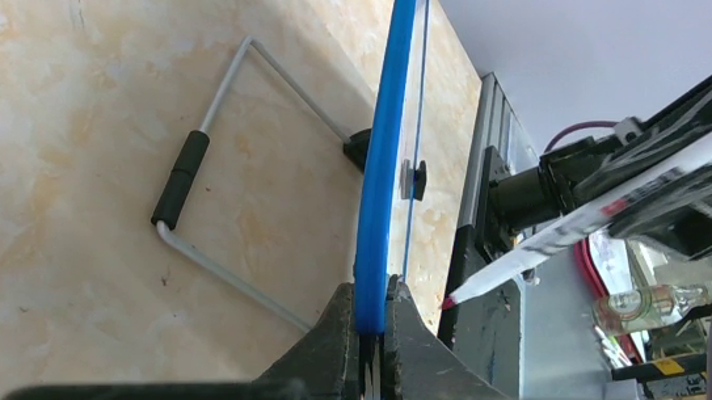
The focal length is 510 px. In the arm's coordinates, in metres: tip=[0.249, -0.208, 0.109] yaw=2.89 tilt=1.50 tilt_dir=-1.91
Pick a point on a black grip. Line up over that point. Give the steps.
Black grip: at (169, 207)
Spot straight below the gripper: (172, 365)
Gap right in the picture ≈ -0.020 m
Gap up in the picture ≈ 0.063 m
Picture right, in the arm's axes = (cos(yaw), sin(yaw)) = (cos(2.89), sin(2.89)) = (-0.969, 0.249)
Picture up, in the arm's axes = (-sin(yaw), cos(yaw)) = (-0.249, -0.969)
Move = gap right · picture right + gap up · picture up = -0.020 · (-0.969, 0.249) + 0.063 · (-0.249, -0.969) = (0.004, -0.066) m
Target = tip + move = (0.249, -0.208) + (0.004, -0.066) = (0.253, -0.274) m
Distance to move = √(0.004² + (-0.066)²) = 0.066 m
Lined up to begin with (within 0.02 m)? 0.066 ≥ 0.02, so no
